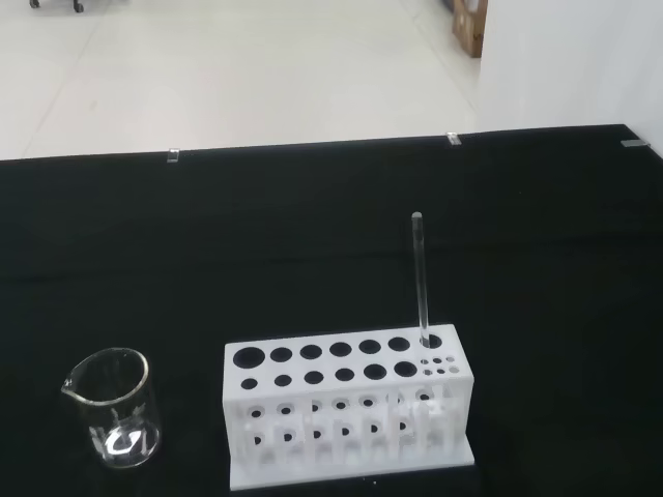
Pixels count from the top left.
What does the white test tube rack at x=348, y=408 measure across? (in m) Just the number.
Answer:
0.132
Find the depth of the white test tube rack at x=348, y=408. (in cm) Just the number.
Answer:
59.2
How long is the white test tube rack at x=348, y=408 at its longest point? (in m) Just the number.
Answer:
0.227
